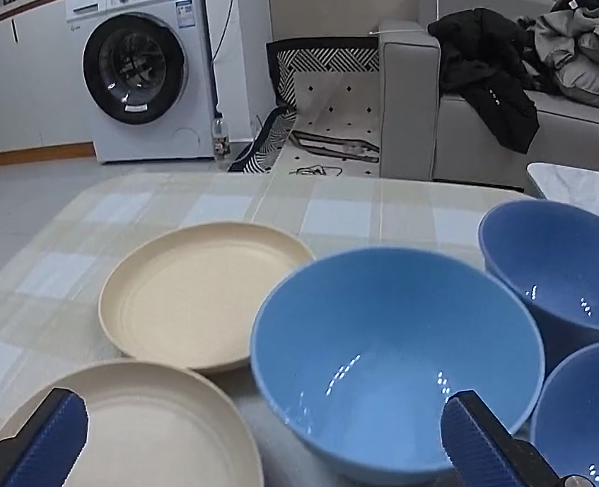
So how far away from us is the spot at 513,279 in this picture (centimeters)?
37.4
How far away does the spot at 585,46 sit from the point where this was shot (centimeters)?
138.5
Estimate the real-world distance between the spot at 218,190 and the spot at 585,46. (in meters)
1.711
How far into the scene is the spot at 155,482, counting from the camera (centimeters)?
25.3
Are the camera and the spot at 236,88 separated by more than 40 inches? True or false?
true
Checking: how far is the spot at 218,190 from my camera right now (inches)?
24.3
